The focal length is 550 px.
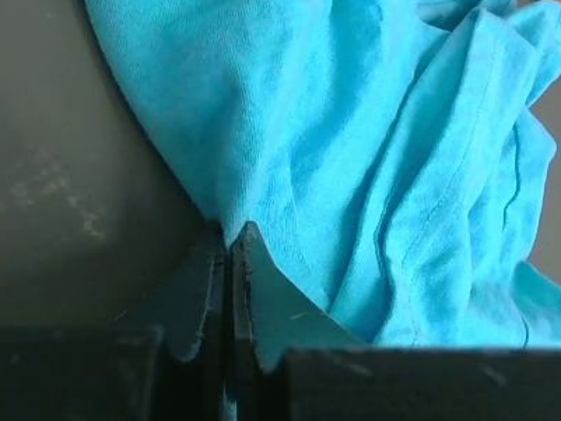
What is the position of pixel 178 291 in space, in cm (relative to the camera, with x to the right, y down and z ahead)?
(-1.8, 1.4, 9.5)

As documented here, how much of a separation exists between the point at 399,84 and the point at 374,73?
0.074 feet

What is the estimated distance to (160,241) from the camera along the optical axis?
0.438ft

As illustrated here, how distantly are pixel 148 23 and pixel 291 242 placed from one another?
6.9cm

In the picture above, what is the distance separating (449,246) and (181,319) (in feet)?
0.428

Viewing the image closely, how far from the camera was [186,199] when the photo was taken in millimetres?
139

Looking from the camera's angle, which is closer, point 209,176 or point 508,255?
point 209,176

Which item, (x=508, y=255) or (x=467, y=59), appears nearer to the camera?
(x=467, y=59)

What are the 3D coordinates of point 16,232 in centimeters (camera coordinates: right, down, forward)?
(-5.4, 0.5, 10.8)

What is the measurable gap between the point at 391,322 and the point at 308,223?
0.040 meters

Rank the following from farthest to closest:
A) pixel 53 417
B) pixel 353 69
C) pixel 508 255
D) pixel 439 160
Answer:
pixel 508 255 → pixel 439 160 → pixel 353 69 → pixel 53 417

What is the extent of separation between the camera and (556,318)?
0.792ft

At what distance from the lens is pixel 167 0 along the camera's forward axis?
0.126 m

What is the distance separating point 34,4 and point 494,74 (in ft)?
0.520

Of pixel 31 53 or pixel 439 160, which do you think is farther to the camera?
pixel 439 160

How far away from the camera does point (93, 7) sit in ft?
0.389

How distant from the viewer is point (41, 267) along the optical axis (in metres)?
0.112

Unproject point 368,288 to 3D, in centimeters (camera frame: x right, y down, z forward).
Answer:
(2.6, 2.3, 17.0)

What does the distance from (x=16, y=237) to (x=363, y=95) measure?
0.340ft

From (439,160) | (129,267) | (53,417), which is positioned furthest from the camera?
(439,160)

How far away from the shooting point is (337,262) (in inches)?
6.53

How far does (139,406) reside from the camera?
3.4 centimetres

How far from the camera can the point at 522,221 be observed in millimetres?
244
